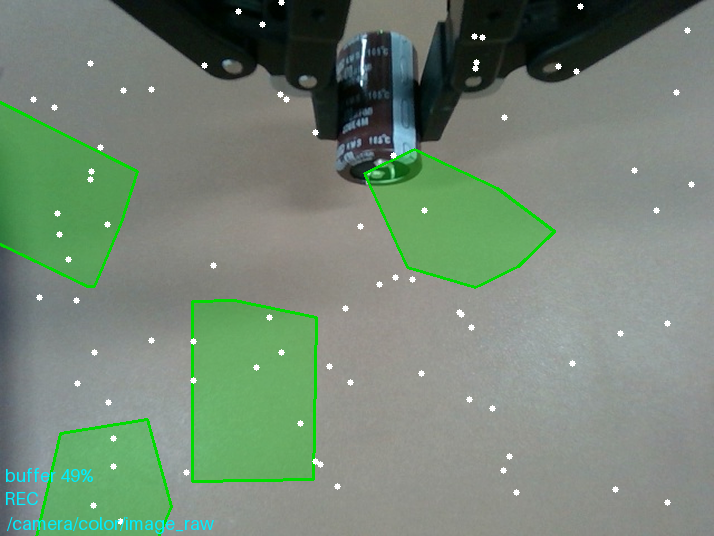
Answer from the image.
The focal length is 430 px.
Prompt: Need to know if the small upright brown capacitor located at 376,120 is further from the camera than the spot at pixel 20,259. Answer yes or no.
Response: no

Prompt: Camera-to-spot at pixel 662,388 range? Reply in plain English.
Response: The photo places the spot at pixel 662,388 at a depth of 8.2 inches.

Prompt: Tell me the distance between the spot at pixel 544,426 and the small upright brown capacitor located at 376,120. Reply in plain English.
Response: Taking depth into account, the spot at pixel 544,426 and the small upright brown capacitor located at 376,120 are 6.4 inches apart.

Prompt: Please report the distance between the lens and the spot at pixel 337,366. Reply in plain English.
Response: The distance between the camera and the spot at pixel 337,366 comes out to 8.3 inches.

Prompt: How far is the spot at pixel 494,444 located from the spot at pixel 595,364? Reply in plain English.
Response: As the crow flies, the spot at pixel 494,444 to the spot at pixel 595,364 is 2.5 inches.

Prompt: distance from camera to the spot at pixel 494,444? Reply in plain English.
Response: The distance between the camera and the spot at pixel 494,444 comes out to 8.1 inches.

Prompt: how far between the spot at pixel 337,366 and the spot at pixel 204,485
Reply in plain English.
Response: Taking depth into account, the spot at pixel 337,366 and the spot at pixel 204,485 are 3.3 inches apart.

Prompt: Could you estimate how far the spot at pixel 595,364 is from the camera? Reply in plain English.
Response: The estimated depth of the spot at pixel 595,364 from the camera is 8.3 inches.

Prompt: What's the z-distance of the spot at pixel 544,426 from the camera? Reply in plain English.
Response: The photo places the spot at pixel 544,426 at a depth of 8.1 inches.

